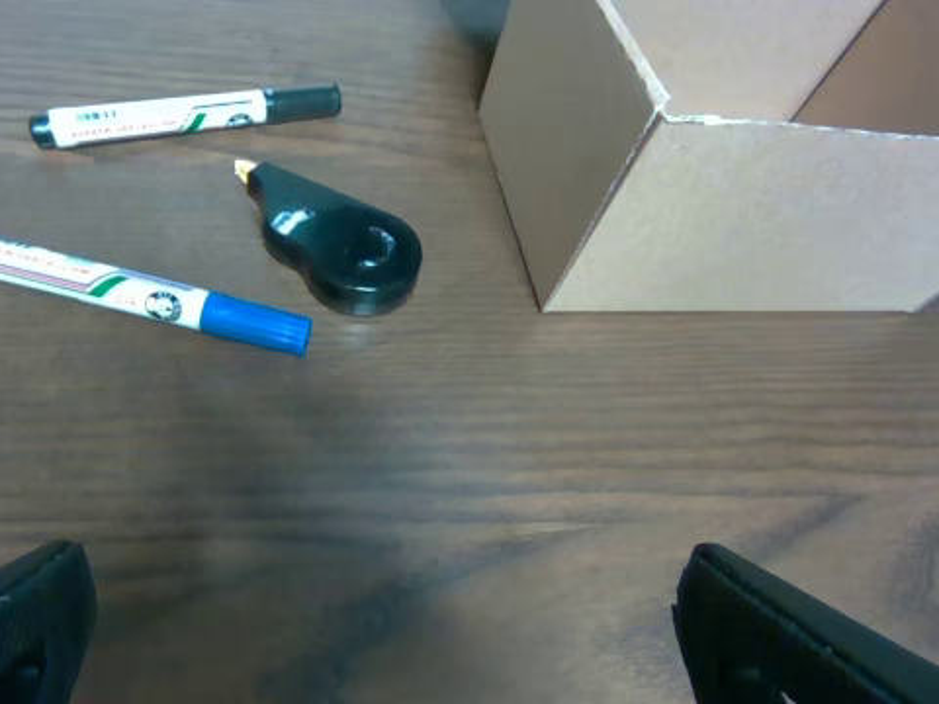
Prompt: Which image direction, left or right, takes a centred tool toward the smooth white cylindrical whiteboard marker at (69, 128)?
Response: Left

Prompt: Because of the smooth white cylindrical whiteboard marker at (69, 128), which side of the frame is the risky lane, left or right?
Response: Left

